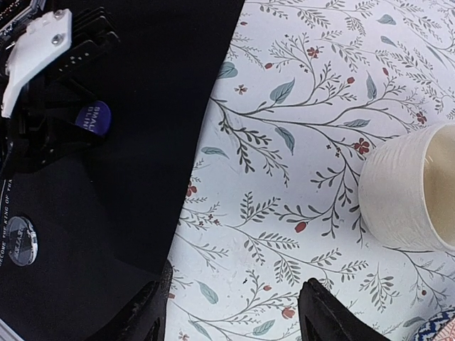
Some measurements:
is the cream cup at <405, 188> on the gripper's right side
yep
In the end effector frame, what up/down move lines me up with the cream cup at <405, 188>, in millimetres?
up by 22 mm
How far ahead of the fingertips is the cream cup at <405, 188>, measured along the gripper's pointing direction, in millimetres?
about 47 mm
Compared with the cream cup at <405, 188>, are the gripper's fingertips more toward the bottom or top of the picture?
bottom
